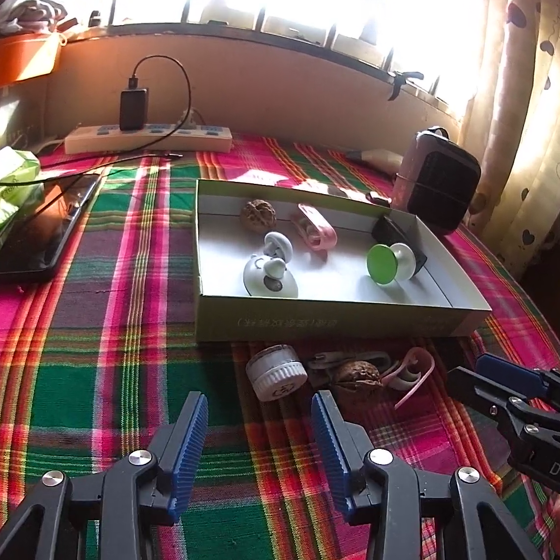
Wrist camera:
1. Of the power strip at [99, 137] and the walnut at [257, 215], which one is farther from the camera?
The power strip
2. Before the grasp: does the walnut at [257, 215] fit within a 13 mm grip aperture?
Nope
3. Where along the depth axis is the pink case at [312, 226], counting from the camera?
251 mm
